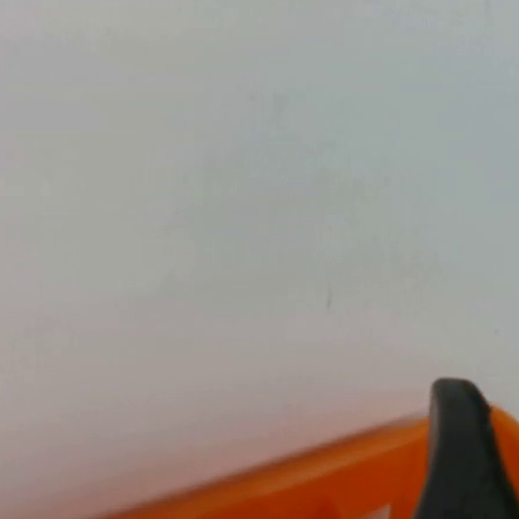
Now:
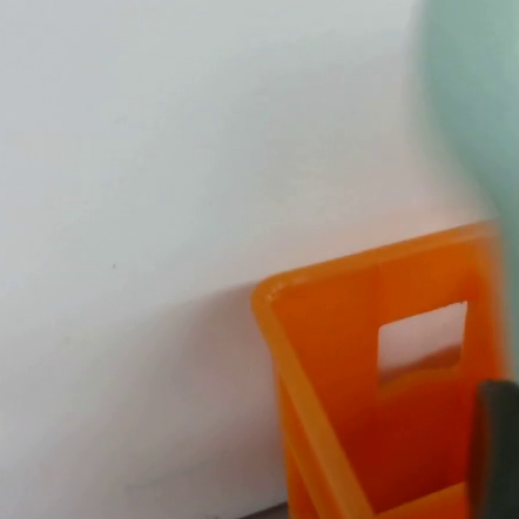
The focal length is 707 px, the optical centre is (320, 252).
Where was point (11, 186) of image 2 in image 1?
out of view
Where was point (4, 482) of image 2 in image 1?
out of view
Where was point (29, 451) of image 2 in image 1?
out of view
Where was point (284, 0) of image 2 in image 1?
out of view
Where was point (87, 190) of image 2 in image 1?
out of view
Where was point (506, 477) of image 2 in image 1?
on the gripper
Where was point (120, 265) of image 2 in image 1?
out of view
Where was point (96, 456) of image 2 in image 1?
out of view
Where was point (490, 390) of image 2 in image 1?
on the gripper
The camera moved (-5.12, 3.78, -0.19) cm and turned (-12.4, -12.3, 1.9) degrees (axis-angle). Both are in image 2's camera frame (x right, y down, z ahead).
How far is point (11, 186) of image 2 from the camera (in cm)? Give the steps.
Match in image 1: out of view, so can't triangulate
Depth ≈ 18.4 cm
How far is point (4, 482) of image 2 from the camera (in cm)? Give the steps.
Match in image 1: out of view, so can't triangulate
Depth ≈ 24.5 cm
